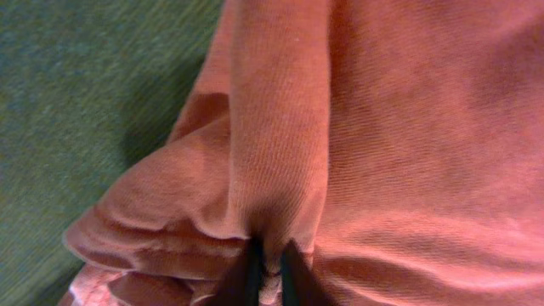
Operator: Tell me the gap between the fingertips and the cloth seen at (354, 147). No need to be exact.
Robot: 0.05 meters
